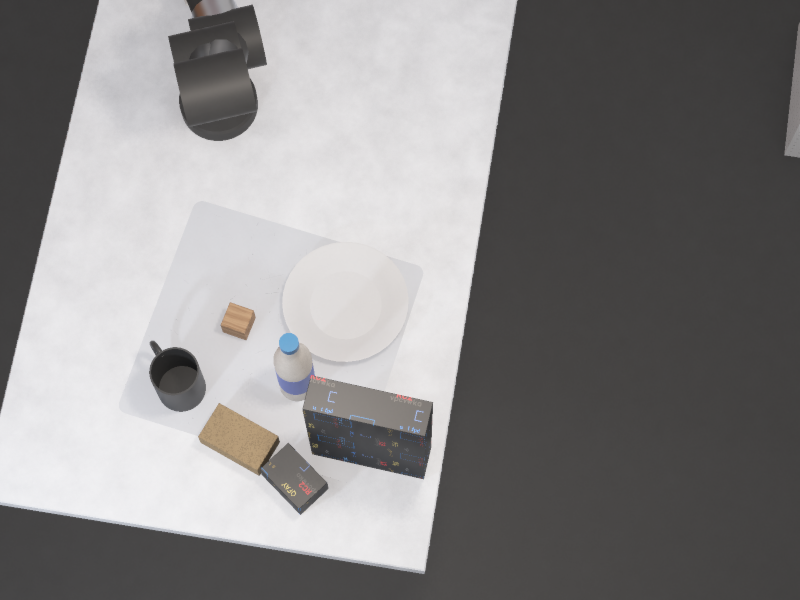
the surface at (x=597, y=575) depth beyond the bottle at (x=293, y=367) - 0.68 m
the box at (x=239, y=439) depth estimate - 2.95 m
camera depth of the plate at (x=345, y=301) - 3.06 m
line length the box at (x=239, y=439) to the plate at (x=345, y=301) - 0.30 m
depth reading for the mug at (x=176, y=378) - 3.02 m
